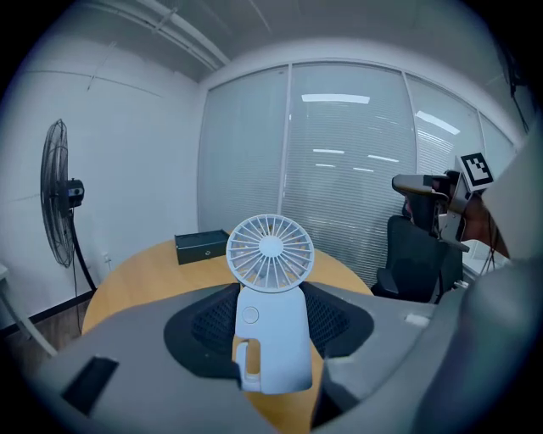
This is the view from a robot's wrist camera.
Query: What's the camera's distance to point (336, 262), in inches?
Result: 23.5 inches
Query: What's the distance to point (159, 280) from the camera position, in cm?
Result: 32.7 centimeters
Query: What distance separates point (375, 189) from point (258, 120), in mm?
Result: 1218 millimeters
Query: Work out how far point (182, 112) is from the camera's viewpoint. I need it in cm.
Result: 118.1 centimeters
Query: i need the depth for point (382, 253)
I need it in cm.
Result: 86.3 centimeters
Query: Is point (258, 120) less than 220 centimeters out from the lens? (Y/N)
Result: Y
